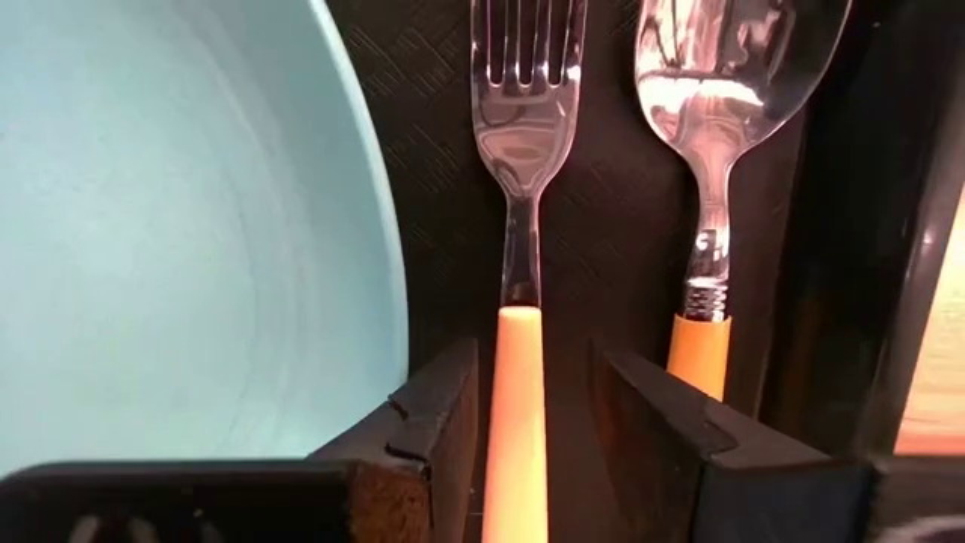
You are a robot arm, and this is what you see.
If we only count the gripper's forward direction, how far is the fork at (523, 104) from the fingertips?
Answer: 0.9 in.
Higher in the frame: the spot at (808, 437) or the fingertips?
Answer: The fingertips.
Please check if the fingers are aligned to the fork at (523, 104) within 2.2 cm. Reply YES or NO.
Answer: NO.
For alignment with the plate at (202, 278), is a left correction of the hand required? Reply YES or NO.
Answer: YES.
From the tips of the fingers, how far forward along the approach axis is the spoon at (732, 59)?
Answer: 0.7 in.
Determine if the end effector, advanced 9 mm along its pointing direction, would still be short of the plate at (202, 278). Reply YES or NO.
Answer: YES.
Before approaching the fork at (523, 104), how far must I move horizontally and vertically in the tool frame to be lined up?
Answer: 0.1 in left / 2.1 in up.
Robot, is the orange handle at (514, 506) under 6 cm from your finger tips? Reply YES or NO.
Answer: YES.
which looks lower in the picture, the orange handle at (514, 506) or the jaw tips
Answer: The orange handle at (514, 506).
